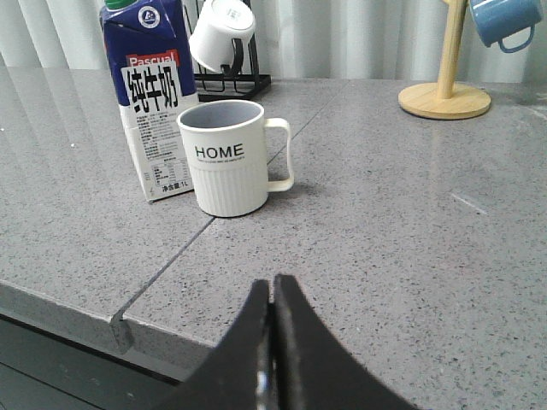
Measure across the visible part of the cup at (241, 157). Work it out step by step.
True span ≈ 11.5 cm
Edge pixels: (227, 100), (255, 209)
Span in the image = sqrt((255 - 227)^2 + (209 - 100)^2) = 113 px
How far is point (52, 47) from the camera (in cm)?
108.8
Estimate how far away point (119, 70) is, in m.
0.38
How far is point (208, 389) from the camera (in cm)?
6.5
